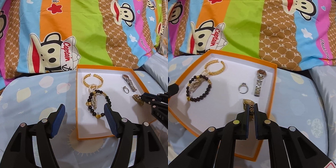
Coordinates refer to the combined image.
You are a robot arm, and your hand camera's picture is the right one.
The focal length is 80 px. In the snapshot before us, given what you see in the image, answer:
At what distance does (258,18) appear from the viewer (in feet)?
0.73

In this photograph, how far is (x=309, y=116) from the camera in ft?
0.45

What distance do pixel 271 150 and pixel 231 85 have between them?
0.488 feet

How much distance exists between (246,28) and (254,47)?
83 millimetres

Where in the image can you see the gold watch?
[249,103]

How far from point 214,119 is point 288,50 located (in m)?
0.28

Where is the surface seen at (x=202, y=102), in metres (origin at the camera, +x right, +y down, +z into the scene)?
(-0.102, 0.036, 0.138)

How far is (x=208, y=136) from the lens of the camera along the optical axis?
5.3cm

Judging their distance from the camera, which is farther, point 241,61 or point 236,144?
point 241,61

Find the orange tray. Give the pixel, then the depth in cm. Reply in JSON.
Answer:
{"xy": [274, 82], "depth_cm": 16.1}

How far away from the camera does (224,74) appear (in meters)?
0.19

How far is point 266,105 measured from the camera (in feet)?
0.48

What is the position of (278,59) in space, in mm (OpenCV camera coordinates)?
(87, -79, 242)

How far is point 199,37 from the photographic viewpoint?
0.23m

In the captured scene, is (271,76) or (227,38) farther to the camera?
(227,38)

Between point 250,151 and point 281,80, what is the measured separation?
0.18 meters

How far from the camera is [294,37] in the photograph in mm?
244

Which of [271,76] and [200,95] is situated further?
[271,76]

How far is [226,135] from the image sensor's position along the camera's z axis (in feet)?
0.19
